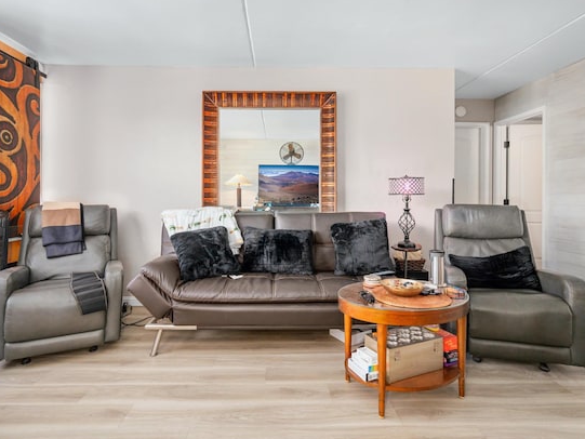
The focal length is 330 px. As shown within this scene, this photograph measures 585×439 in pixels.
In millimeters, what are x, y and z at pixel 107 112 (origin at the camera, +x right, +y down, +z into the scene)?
(-1820, -1048, 3218)

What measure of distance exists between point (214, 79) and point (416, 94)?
2026 millimetres

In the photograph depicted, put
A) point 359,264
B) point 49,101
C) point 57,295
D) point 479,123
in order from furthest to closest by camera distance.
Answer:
1. point 479,123
2. point 49,101
3. point 359,264
4. point 57,295

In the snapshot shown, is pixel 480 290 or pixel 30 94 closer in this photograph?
pixel 480 290

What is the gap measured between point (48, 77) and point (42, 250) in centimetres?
176

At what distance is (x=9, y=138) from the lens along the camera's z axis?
2.74m

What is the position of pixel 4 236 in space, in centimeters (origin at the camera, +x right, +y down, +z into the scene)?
(-212, 12, 239)

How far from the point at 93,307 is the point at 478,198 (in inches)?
179

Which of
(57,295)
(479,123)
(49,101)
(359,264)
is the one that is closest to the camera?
(57,295)

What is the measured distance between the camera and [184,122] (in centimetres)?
327

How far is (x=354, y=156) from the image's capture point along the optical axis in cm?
339

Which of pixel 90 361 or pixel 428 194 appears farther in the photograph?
pixel 428 194

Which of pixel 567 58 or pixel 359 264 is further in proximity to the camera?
pixel 567 58

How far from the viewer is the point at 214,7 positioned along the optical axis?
2.29 metres

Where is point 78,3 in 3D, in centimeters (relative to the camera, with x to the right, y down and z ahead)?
(-146, -147, 221)

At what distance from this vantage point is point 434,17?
2441 millimetres

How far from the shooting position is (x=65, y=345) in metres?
2.16

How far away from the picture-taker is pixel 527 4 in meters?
2.30

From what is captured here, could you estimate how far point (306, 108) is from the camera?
3.32m

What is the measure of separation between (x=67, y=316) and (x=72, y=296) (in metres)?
0.12

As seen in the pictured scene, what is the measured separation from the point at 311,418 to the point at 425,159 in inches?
106

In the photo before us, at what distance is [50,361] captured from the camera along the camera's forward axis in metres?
2.15

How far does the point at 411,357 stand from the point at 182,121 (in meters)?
2.84
